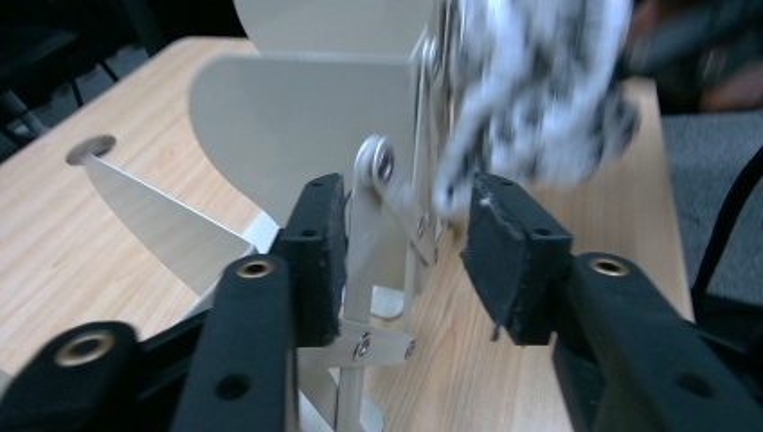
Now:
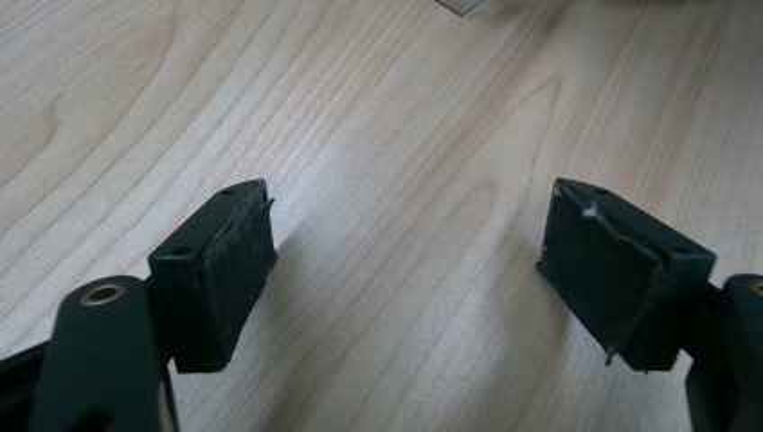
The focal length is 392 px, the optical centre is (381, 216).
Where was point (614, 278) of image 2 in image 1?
on the gripper
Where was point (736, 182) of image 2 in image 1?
out of view
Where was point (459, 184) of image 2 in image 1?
out of view
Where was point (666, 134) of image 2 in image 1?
out of view
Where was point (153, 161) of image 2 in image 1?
out of view
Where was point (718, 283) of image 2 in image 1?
on the gripper
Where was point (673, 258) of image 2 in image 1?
on the gripper
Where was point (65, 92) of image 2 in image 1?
out of view
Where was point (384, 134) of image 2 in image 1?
out of view
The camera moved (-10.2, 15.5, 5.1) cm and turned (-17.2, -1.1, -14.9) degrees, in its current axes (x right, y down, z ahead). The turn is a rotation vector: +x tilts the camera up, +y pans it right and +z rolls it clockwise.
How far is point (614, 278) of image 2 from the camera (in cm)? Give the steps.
In image 1: it moves with the camera, so can't triangulate
Estimated depth ≈ 6.9 cm
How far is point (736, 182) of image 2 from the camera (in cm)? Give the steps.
In image 1: out of view, so can't triangulate
Estimated depth ≈ 11.2 cm
